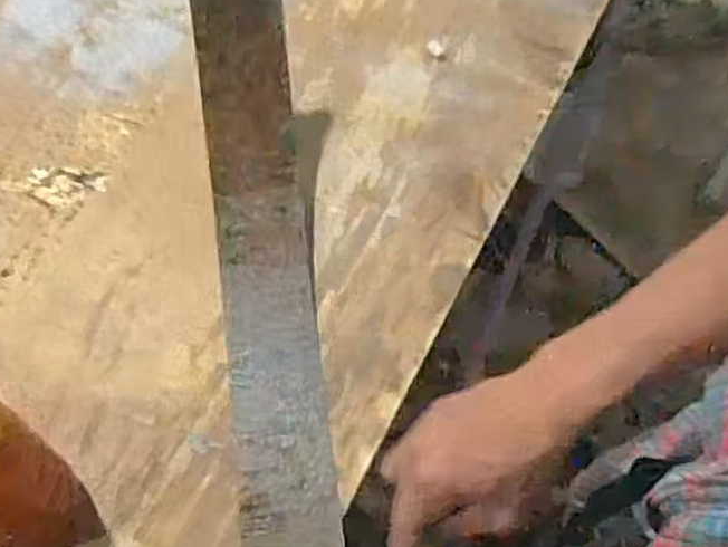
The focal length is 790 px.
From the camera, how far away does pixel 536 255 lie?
1.628 metres

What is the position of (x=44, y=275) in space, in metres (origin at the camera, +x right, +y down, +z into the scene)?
(-0.278, 0.005, 0.688)

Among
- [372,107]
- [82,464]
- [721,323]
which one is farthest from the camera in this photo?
[372,107]

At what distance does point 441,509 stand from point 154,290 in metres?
0.344

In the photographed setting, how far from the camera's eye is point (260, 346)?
25.50 inches

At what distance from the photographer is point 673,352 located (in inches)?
16.45

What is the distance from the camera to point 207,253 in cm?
69.1

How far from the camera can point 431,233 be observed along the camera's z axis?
2.355ft

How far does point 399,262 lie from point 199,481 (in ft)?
0.832

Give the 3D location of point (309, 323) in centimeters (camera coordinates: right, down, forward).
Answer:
(-4.6, 4.5, 66.3)

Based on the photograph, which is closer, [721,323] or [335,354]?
[721,323]

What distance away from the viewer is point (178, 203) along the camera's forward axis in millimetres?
708

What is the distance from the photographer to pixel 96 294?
676 millimetres

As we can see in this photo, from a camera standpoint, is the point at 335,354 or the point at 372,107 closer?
the point at 335,354

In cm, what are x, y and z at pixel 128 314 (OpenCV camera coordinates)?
(-19.9, 3.8, 66.6)

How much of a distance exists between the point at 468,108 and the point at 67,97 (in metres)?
0.388

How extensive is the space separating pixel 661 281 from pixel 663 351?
0.137 ft

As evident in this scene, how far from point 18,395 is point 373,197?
0.350 metres

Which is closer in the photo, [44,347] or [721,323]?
[721,323]

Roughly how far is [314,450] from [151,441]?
0.129 metres

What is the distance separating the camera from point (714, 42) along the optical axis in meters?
1.932

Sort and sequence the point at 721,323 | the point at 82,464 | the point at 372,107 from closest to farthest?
1. the point at 721,323
2. the point at 82,464
3. the point at 372,107

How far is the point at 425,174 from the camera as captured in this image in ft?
2.464
